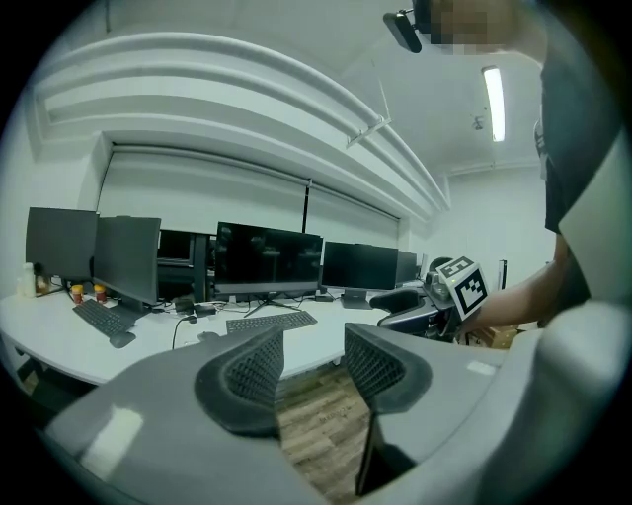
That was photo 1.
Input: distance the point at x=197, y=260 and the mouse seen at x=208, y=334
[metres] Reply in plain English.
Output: A string stretched from the point at x=197, y=260 to the mouse seen at x=208, y=334 would measure 0.730 m.
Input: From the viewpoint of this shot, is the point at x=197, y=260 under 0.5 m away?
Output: nope
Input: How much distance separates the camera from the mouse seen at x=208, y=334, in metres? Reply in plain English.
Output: The depth of the mouse seen at x=208, y=334 is 0.434 m.
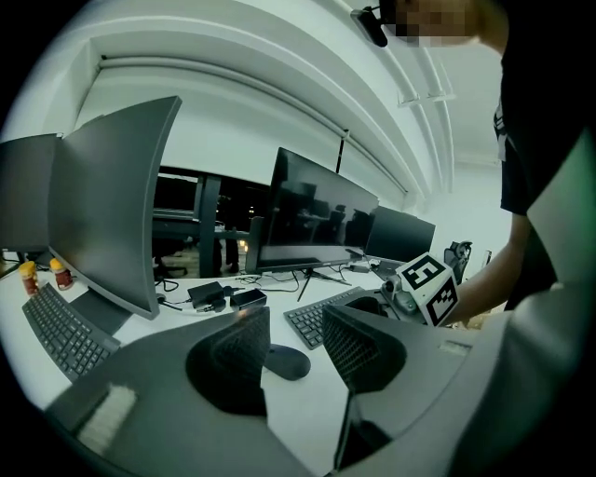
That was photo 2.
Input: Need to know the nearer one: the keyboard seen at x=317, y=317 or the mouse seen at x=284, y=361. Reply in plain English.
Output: Of the keyboard seen at x=317, y=317 and the mouse seen at x=284, y=361, the lower depth value goes to the mouse.
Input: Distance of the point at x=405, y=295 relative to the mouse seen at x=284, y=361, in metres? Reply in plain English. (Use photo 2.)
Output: The straight-line distance between the mouse seen at x=284, y=361 and the point at x=405, y=295 is 0.246 m.
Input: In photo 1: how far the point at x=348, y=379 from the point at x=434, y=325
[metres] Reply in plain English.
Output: A straight line from the point at x=348, y=379 to the point at x=434, y=325 would be 1.396 m long.
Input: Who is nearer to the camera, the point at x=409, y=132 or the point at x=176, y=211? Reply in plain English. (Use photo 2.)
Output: Of the point at x=409, y=132 and the point at x=176, y=211, nearest the camera position is the point at x=176, y=211.
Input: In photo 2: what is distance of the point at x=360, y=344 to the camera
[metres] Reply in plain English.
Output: The range from the camera to the point at x=360, y=344 is 0.053 m.
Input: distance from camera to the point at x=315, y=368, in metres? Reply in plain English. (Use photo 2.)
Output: Relative to the camera, the point at x=315, y=368 sits at a depth of 0.235 m.
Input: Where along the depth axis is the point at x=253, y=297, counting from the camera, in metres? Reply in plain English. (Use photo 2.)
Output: The camera is separated from the point at x=253, y=297 by 0.342 m.
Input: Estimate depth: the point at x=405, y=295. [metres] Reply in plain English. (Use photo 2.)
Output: In camera coordinates, the point at x=405, y=295 has a depth of 0.163 m.
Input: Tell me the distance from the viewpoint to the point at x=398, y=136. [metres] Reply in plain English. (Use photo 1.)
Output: The estimated depth of the point at x=398, y=136 from the camera is 0.914 m.
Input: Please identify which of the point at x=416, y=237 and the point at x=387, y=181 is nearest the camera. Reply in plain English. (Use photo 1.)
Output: Of the point at x=416, y=237 and the point at x=387, y=181, the camera is closer to the point at x=387, y=181.
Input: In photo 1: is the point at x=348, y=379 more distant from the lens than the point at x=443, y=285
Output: yep
